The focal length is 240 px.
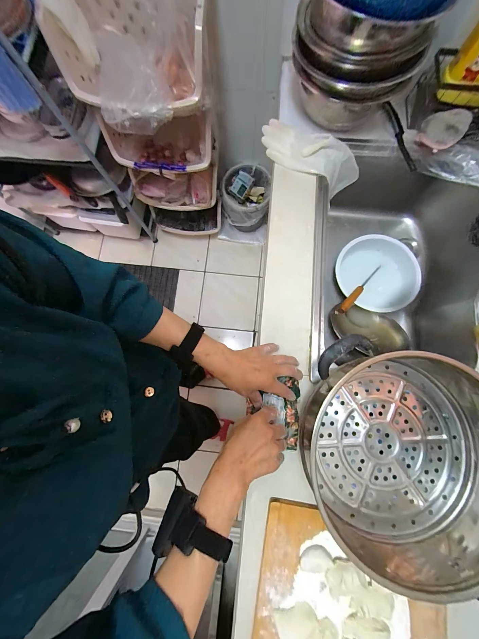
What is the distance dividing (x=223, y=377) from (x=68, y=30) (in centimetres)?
98.5

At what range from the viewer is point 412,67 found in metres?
0.450

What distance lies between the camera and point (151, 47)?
2.417ft

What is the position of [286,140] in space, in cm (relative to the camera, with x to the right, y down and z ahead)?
(11.7, -44.7, 59.4)

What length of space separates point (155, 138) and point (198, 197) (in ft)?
0.846

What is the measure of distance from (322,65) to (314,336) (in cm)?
54.1

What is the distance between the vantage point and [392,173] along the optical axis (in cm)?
63.0

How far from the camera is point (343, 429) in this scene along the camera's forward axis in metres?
0.412

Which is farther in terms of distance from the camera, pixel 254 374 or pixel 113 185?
pixel 113 185

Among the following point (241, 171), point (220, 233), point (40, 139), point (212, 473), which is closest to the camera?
point (212, 473)

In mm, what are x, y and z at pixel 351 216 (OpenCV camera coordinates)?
(357, -328, 759)

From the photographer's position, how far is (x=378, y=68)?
1.479 feet

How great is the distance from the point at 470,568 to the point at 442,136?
774 millimetres

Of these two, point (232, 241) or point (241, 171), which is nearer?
point (241, 171)

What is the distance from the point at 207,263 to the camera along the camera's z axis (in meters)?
1.341

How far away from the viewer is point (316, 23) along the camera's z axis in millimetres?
465

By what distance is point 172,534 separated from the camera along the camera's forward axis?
298 mm

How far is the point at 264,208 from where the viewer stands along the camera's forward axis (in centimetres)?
115.1

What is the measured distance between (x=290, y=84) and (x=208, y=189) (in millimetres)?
523

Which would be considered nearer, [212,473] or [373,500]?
[212,473]

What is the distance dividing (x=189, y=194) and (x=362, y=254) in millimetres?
789

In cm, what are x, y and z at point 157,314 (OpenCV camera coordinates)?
(-11.8, -0.7, 34.2)

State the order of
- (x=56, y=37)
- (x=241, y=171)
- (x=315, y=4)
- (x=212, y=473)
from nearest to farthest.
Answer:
(x=212, y=473), (x=315, y=4), (x=56, y=37), (x=241, y=171)
